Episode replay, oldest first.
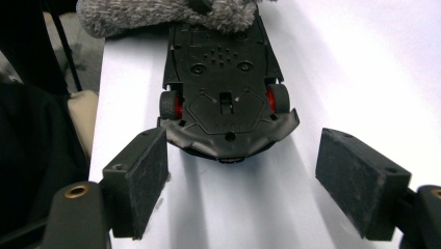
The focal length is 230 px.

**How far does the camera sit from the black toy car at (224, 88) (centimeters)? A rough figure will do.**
Roughly 11cm

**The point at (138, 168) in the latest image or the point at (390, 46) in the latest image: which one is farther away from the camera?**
The point at (390, 46) in the latest image

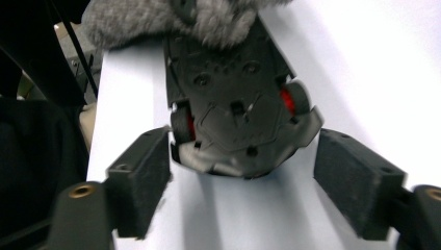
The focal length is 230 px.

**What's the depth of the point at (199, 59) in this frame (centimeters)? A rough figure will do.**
Roughly 11cm

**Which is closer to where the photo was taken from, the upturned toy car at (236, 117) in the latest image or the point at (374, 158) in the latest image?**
The point at (374, 158) in the latest image

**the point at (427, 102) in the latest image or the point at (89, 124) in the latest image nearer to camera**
The point at (427, 102) in the latest image

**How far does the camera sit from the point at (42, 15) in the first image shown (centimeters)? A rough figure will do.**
Roughly 34cm

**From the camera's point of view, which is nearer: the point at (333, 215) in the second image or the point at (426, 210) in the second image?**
The point at (426, 210) in the second image

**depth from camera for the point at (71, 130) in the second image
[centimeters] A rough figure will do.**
Roughly 25cm

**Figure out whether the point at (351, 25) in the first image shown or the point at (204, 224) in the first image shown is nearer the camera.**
The point at (204, 224) in the first image shown

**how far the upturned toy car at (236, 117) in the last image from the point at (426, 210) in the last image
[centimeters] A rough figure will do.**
Roughly 6cm

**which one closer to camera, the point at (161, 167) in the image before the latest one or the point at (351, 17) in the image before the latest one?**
The point at (161, 167) in the image before the latest one

